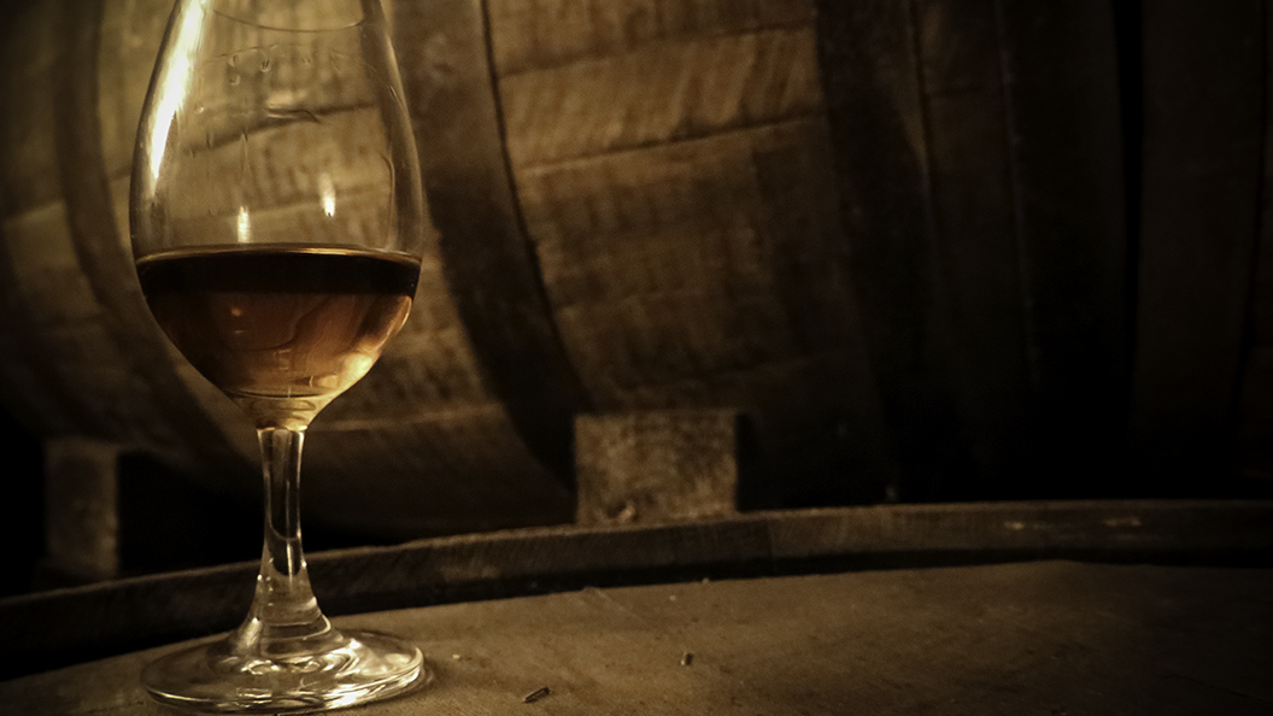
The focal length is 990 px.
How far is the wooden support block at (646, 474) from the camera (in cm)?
52.7
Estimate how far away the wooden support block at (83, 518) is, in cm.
79.0
